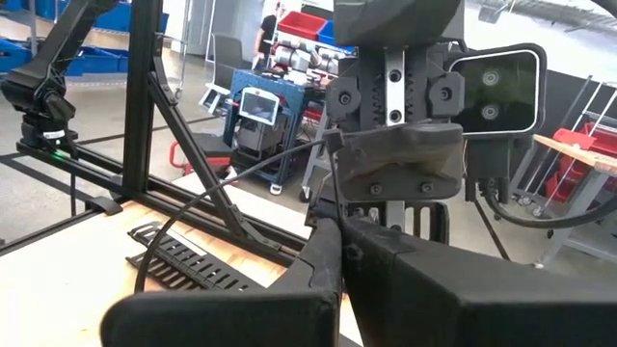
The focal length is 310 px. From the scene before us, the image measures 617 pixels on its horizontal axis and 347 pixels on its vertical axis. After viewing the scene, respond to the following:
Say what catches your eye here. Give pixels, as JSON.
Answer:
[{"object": "zip tie", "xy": [253, 171]}]

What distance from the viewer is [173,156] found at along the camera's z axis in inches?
91.04

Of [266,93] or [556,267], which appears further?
[556,267]

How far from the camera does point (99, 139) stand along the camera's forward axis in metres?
2.403

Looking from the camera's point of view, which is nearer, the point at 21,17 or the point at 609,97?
the point at 21,17

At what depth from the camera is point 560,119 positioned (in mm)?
3495

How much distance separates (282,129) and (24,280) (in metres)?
2.263

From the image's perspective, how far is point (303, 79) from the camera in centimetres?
241.5

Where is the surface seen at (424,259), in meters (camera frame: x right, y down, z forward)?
(0.020, 0.015, 0.054)

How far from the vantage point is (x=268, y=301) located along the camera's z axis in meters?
0.034

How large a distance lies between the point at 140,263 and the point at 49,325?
115 millimetres

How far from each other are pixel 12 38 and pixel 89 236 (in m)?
2.786

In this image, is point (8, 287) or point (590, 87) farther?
point (590, 87)

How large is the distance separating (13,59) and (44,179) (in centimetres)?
99.4

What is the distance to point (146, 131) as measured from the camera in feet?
1.711

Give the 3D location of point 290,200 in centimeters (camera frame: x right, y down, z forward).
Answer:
(-15.0, 19.4, 243.8)

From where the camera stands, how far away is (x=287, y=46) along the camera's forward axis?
2355 mm

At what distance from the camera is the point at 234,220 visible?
19.99 inches
